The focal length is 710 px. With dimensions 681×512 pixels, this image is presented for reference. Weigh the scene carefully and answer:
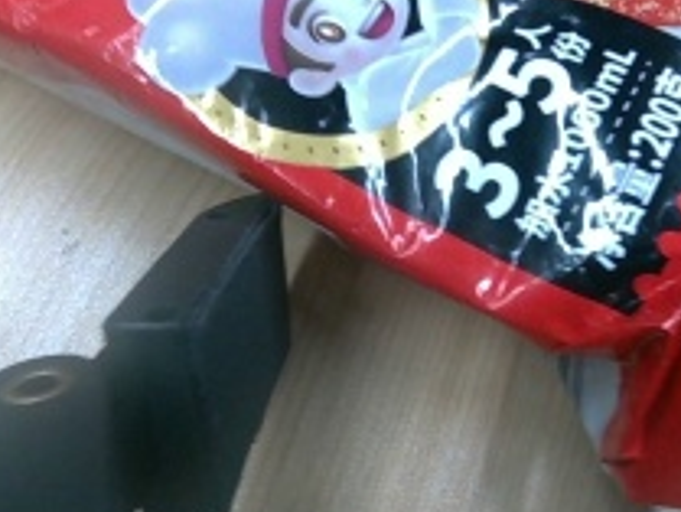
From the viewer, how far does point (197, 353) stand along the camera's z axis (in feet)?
0.221

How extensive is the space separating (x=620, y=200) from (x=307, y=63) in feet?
0.120

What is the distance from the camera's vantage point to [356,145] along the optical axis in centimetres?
7.7

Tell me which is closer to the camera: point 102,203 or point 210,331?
point 210,331

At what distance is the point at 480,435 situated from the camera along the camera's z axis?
0.336 ft

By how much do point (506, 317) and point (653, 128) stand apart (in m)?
0.026

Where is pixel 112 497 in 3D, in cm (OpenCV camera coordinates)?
(-1.7, 1.8, 5.5)

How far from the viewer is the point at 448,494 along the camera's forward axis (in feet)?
0.326

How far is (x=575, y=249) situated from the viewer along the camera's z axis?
2.76 inches

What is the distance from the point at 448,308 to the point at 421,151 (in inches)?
1.58

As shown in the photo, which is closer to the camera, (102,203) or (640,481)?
(640,481)

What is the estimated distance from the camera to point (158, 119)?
0.082 m

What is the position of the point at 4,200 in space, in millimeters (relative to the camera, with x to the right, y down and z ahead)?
(-51, -8, 117)

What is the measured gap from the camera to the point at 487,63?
76 millimetres

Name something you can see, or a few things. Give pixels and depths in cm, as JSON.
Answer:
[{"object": "packet", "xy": [483, 73], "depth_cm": 7.6}]

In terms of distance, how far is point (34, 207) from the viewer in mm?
116

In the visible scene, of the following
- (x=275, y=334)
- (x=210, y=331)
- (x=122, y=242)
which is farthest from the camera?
(x=122, y=242)

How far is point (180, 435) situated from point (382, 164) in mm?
34
